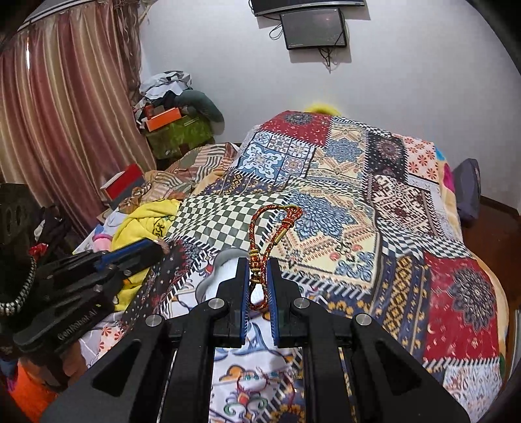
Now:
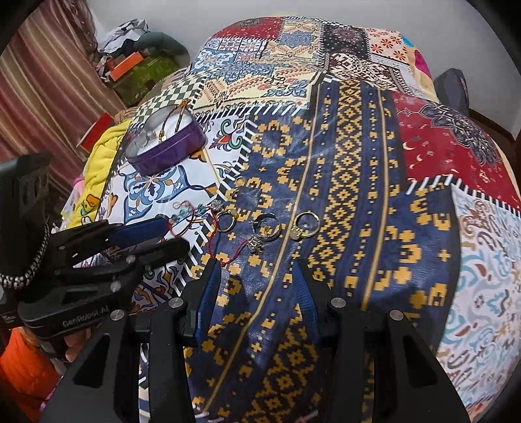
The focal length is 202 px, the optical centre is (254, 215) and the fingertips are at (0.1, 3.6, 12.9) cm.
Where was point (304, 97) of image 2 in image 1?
[369, 282]
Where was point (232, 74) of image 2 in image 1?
[303, 225]
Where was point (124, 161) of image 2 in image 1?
[185, 287]
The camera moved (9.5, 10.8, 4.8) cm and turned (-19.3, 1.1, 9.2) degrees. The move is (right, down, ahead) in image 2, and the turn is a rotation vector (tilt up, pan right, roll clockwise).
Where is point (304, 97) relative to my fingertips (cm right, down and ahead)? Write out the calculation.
Match in image 1: (369, 282)
Lens distortion: too large to triangulate
Depth by eye ≈ 18.0 cm
Right of the camera ≈ 5.3 cm
Down from the camera ≈ -12.3 cm
Offset = (right, down, depth) − fingertips = (5.3, -12.3, 18.0) − (0.1, 3.6, 12.9) = (5.2, -15.9, 5.1) cm
If I closed now, would that point be between the fingertips? no
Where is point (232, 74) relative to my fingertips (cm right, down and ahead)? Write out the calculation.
Match in image 1: (303, 225)
Lens distortion: too large to triangulate
Depth by eye ≈ 24.0 cm
Right of the camera ≈ -3.1 cm
Down from the camera ≈ -20.4 cm
Offset = (right, down, depth) − fingertips = (-3.1, -20.4, 24.0) − (0.1, 3.6, 12.9) = (-3.2, -24.0, 11.1) cm
If I closed now, would that point be between the fingertips? no
